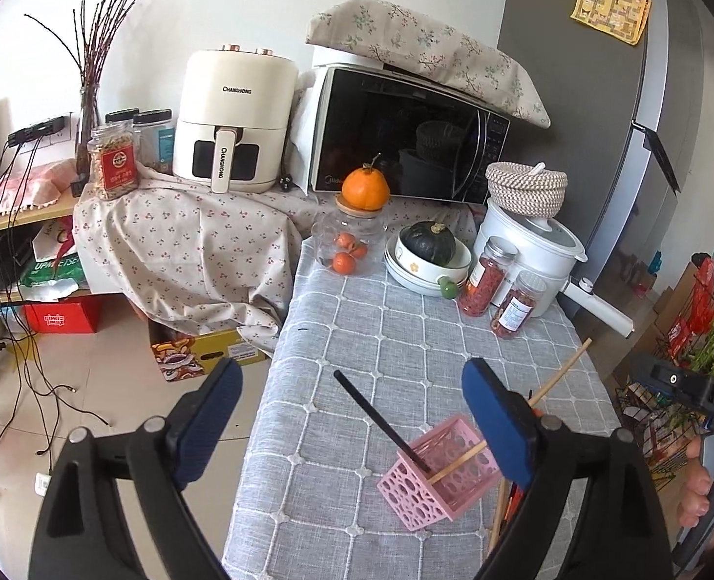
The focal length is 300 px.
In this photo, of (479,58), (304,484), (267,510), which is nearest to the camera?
(267,510)

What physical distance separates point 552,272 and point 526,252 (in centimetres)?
6.8

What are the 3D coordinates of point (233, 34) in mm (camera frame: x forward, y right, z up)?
(494, -304, 634)

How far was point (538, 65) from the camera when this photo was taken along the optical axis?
568 millimetres

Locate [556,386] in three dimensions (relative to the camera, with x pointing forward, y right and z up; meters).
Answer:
(0.418, 0.345, -0.170)

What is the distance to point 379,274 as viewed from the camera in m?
0.573

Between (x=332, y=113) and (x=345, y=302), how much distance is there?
0.325 m

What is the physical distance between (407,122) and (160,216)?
0.502m

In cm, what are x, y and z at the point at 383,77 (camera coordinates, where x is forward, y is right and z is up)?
(43.1, 4.8, 37.1)

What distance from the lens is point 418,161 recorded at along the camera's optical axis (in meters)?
0.579

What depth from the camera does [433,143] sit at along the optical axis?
56.0 cm

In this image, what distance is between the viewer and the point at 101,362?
1.852ft

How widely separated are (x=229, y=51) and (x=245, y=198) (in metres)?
0.291

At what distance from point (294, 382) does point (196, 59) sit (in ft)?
1.877

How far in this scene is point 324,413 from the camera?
1.078ft

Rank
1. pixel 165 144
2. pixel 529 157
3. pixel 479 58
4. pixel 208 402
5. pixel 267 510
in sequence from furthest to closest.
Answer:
1. pixel 529 157
2. pixel 165 144
3. pixel 479 58
4. pixel 267 510
5. pixel 208 402

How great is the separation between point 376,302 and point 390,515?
0.338 metres

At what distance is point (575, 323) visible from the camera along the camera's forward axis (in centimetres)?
69.8

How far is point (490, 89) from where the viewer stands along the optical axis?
47.6cm

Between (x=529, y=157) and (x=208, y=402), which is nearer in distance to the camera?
(x=208, y=402)

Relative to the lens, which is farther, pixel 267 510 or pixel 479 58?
pixel 479 58

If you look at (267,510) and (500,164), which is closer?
(267,510)

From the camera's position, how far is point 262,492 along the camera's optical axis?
238 mm
